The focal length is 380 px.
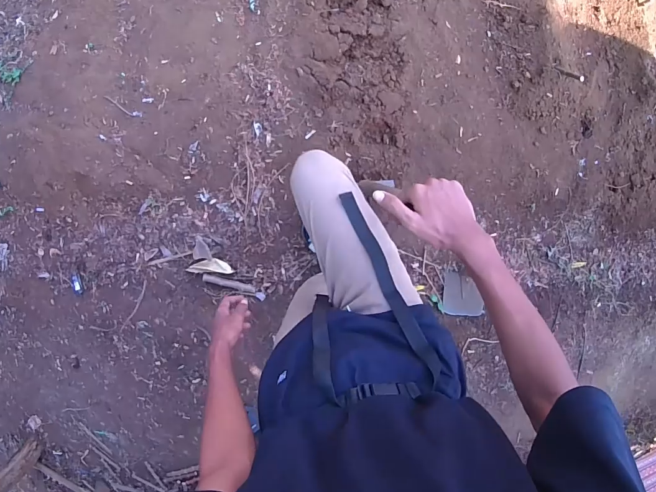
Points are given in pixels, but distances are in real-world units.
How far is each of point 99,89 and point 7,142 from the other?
1.692 feet

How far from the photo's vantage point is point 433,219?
45.9 centimetres

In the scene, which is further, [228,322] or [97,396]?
[97,396]

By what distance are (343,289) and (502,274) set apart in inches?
10.68

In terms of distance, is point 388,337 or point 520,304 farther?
point 388,337

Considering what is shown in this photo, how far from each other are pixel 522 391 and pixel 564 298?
1.34m

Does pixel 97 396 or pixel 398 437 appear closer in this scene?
pixel 398 437

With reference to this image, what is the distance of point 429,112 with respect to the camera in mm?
1205

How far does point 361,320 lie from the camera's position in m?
0.55

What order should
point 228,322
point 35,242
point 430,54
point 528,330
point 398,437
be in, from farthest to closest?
point 35,242 → point 430,54 → point 228,322 → point 528,330 → point 398,437

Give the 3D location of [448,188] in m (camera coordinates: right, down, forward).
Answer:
(0.158, -0.076, 0.482)

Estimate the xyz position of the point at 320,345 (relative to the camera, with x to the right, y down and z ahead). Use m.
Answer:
(-0.009, 0.136, 0.512)

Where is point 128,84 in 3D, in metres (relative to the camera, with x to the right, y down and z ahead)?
(-0.722, -0.598, 1.169)

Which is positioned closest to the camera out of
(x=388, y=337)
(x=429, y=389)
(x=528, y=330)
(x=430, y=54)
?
(x=528, y=330)

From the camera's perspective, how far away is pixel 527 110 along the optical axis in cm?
117.0

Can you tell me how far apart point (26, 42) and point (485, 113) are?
1.83 meters

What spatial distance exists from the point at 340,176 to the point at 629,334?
6.007 ft

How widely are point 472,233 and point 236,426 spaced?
0.39 m

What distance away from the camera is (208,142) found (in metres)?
1.29

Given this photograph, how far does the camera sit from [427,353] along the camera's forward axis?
485mm

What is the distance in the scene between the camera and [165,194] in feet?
4.43

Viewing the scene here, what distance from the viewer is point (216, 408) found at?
0.47m

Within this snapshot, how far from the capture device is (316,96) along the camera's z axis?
47.82 inches
